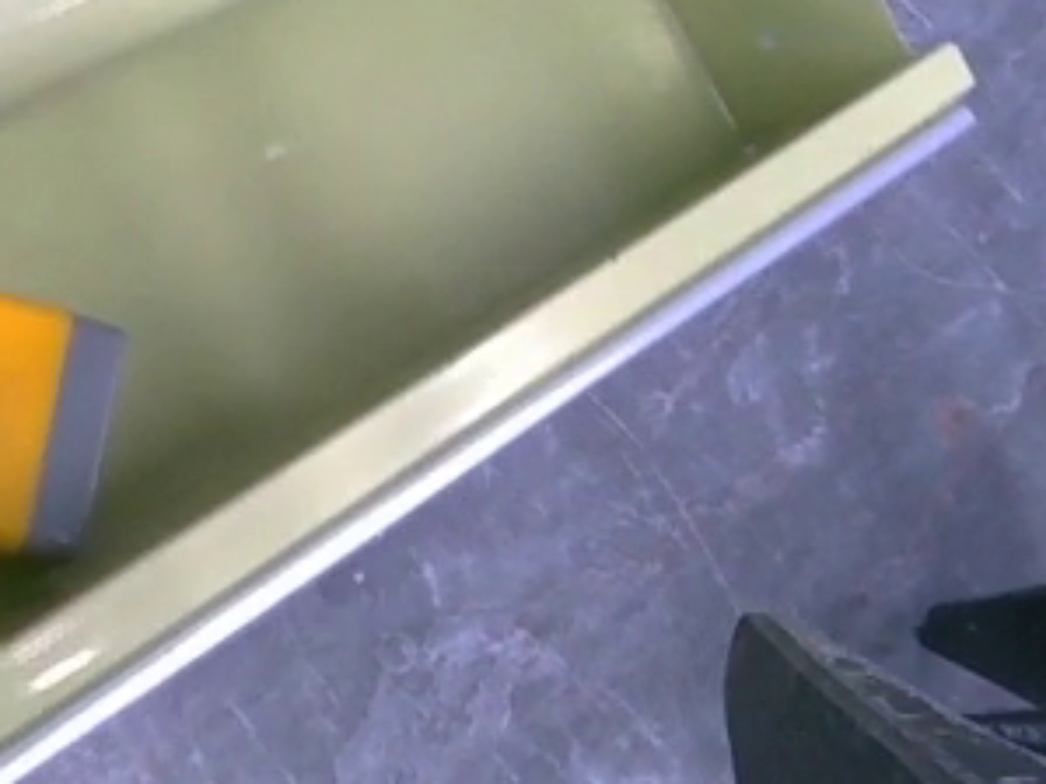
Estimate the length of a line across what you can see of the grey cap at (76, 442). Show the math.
Real span: about 4.0 cm
Opposite edges: (54, 554), (100, 324)
Span in pixels = sqrt((100 - 54)^2 + (554 - 324)^2) = 235 px
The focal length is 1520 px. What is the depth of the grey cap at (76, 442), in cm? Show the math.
Depth = focal length * real span / span in pixels = 1520 * 4.0 / 235 = 25.9 cm
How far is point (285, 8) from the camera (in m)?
0.317
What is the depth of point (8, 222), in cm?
28.8
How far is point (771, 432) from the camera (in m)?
0.447
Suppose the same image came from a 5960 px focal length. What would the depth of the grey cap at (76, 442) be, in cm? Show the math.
Depth = focal length * real span / span in pixels = 5960 * 4.0 / 235 = 101.4 cm
